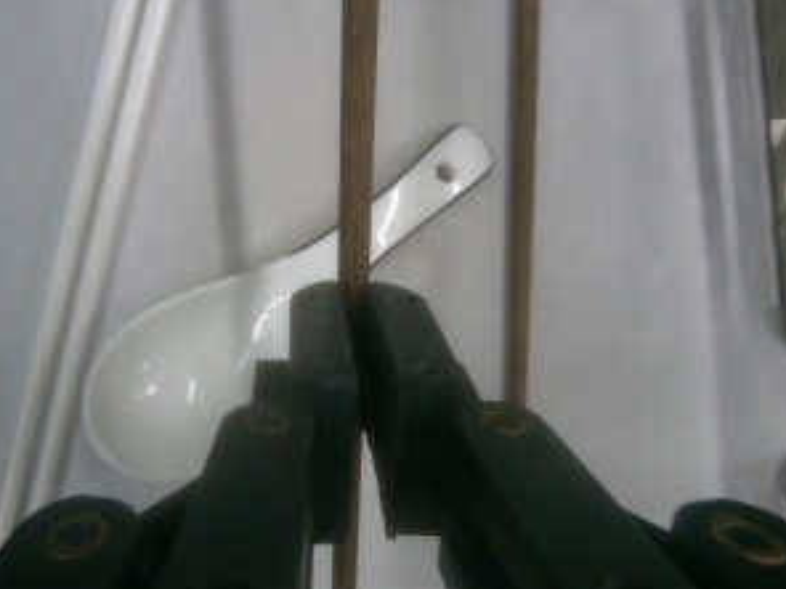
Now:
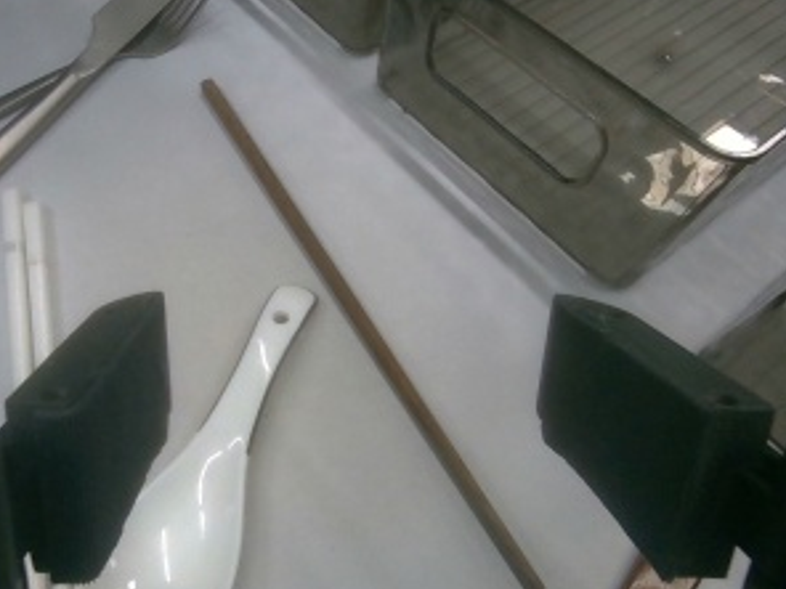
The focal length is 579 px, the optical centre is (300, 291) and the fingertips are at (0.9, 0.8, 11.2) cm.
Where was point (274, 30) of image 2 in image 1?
out of view
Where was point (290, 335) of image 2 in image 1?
[444, 202]
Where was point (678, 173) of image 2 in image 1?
out of view
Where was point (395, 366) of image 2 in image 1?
[524, 292]
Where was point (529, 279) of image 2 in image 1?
[716, 280]
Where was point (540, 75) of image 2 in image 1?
out of view
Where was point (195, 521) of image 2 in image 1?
[237, 356]
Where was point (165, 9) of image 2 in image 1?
out of view
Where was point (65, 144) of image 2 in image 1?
out of view
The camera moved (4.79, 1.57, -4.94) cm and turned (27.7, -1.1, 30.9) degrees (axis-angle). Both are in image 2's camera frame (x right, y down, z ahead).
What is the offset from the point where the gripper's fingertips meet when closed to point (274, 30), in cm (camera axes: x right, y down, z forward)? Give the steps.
In image 1: out of view, so can't triangulate
Depth ≈ 30.5 cm
Right of the camera ≈ -1.4 cm
Down from the camera ≈ -13.9 cm
From the fingertips = (right, down, depth) - fingertips = (-1.4, -13.9, 30.5) - (0.9, 0.8, 11.2) = (-2.3, -14.7, 19.3) cm
Between the fingers? no
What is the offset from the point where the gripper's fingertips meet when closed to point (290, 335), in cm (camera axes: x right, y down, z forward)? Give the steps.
In image 1: (444, 202)
Lens distortion: small
With the camera's turn undone = (444, 202) rotated by (-27.7, 1.1, -30.9) degrees = (466, 408)
Parallax in x = 466 - 290 = 176 px
Pixels from centre = 466 - 300 = 166 px
Depth = (focal length × move right - pixels from centre × move ahead) / parallax = (579 × 4.79 - 166 × (-4.94)) / 176 = (2773.41 - (-820.04)) / 176 = 3593.45 / 176 = 20.4 cm
Right of the camera = (x - centre x) × depth / focal length = (290 - 300) × 20.4 / 579 = -0.4 cm
Down from the camera = (y - centre y) × depth / focal length = (335 - 291) × 20.4 / 579 = 1.6 cm
From the fingertips = (right, down, depth) - fingertips = (-0.4, 1.6, 20.4) - (0.9, 0.8, 11.2) = (-1.3, 0.8, 9.2) cm
Between the fingers? no
